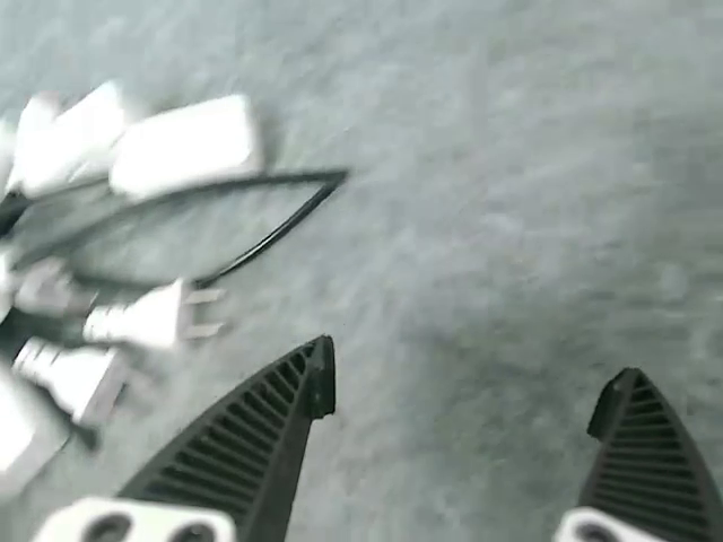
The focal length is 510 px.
Depth reading at the spot at pixel (339, 350), in cm? Tell me briefly.
Answer: Its depth is about 16.9 cm.
Camera distance of the spot at pixel (269, 329), in cm? Tell me briefly.
Answer: Depth: 17.9 cm.
quick check: the spot at pixel (607, 298) or the spot at pixel (641, 477) closer to cam? Tell me briefly.
Answer: Looks like the spot at pixel (641, 477).
